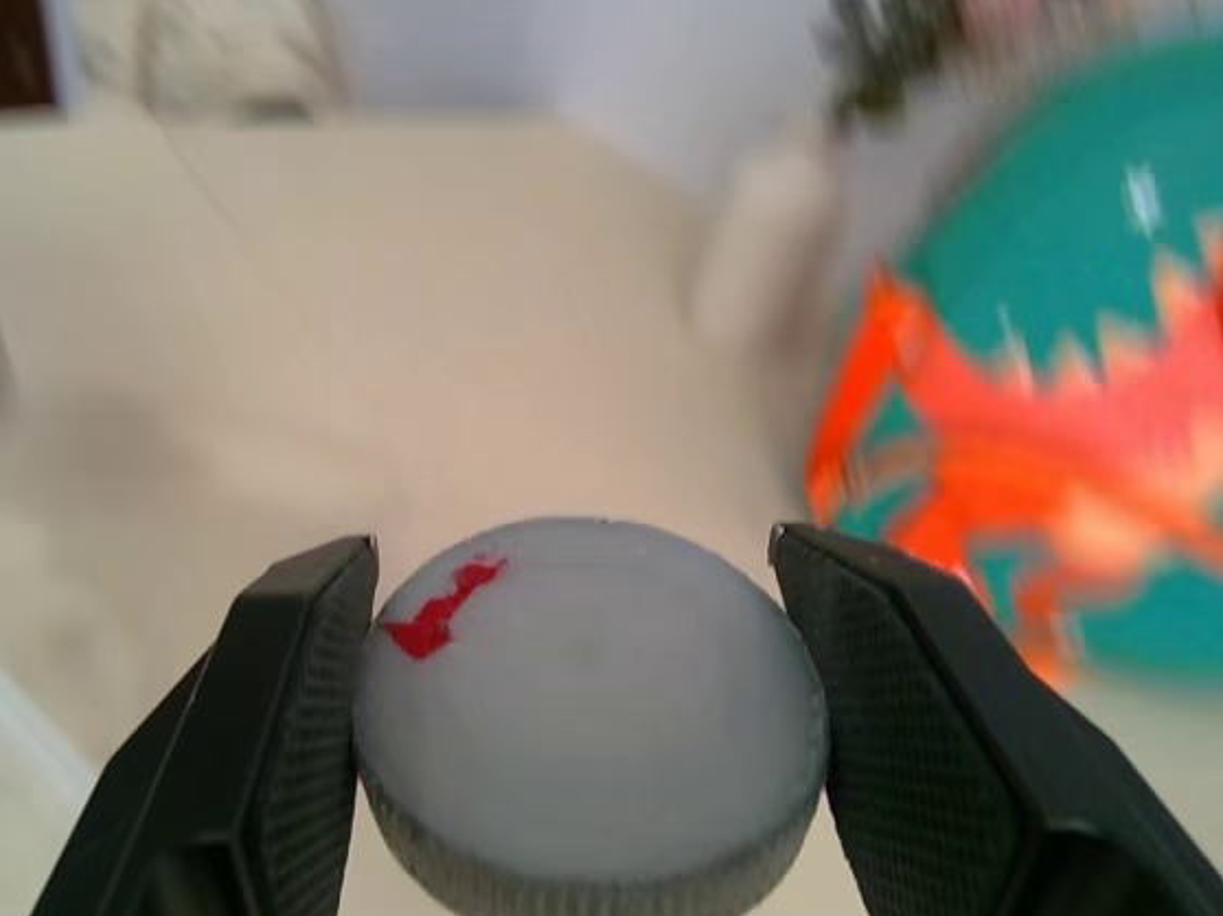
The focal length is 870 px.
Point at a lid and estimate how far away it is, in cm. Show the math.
Pixel: (588, 719)
Endpoints: (353, 735), (827, 735)
Size in the image = 827 - 353 = 474 px
True size ~ 4.5 cm
Distance from the camera = focal length * true size / size in the image = 870 * 4.5 / 474 = 8.3 cm
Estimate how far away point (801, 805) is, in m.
0.076
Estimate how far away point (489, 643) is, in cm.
8.7
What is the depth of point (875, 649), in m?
0.077
